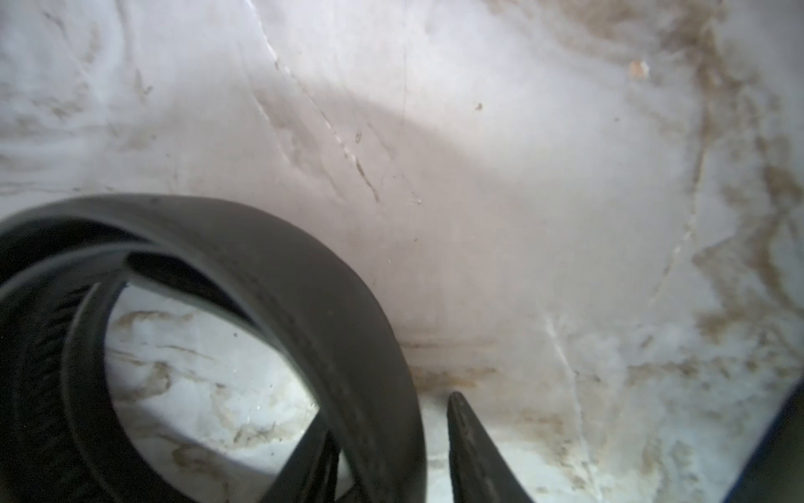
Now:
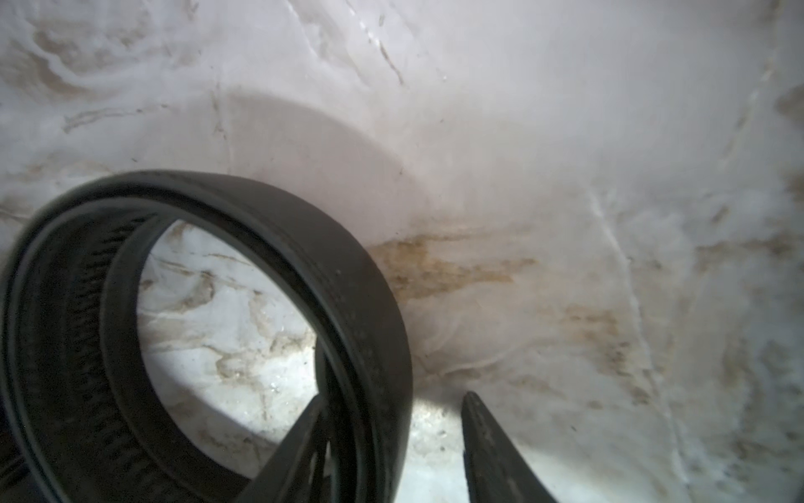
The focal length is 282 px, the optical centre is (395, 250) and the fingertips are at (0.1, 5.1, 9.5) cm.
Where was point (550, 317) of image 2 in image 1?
[507, 418]
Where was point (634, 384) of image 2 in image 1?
[574, 473]
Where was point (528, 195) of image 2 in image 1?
[492, 314]
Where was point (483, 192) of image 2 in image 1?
[451, 307]
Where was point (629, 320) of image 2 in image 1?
[572, 422]
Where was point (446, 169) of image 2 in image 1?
[418, 284]
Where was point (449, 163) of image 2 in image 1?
[422, 279]
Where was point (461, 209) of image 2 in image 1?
[432, 321]
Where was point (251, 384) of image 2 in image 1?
[213, 473]
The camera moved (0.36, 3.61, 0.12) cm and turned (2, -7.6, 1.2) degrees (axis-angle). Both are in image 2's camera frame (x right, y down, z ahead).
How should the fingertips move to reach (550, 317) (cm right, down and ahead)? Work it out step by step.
Same point in image 1: (507, 418)
Lens distortion: small
Corrected for the turn = (507, 418) rotated by (-2, 7.6, -1.2) degrees = (560, 441)
Shift in y = 441 - 317 = 124 px
Pixels from centre = 441 - 250 = 191 px
Depth = (focal length * move down - pixels from centre * move ahead) / shift = (282 * 3.61 - 191 * 0.12) / 124 = (1018.02 - 22.92) / 124 = 995.1 / 124 = 8.0 cm
Right of the camera = (x - centre x) * depth / focal length = (550 - 395) * 8.0 / 282 = 4.4 cm
Down from the camera = (y - centre y) * depth / focal length = (317 - 250) * 8.0 / 282 = 1.9 cm
From the fingertips = (right, down, depth) - fingertips = (4.4, 1.9, 8.0) - (0.1, 5.1, 9.5) = (4.3, -3.2, -1.5) cm
Would closing now pinch that exact spot? no
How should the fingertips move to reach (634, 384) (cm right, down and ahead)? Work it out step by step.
Same point in image 1: (574, 473)
Lens distortion: small
Corrected for the turn = (574, 473) rotated by (-2, 7.6, -1.2) degrees = (644, 510)
Shift in y = 510 - 384 = 126 px
Pixels from centre = 510 - 250 = 260 px
Depth = (focal length * move down - pixels from centre * move ahead) / shift = (282 * 3.61 - 260 * 0.12) / 126 = (1018.02 - 31.2) / 126 = 986.82 / 126 = 7.8 cm
Right of the camera: about 6.7 cm
Down from the camera: about 3.5 cm
From the fingertips = (right, down, depth) - fingertips = (6.7, 3.5, 7.8) - (0.1, 5.1, 9.5) = (6.6, -1.6, -1.7) cm
Would closing now pinch that exact spot? no
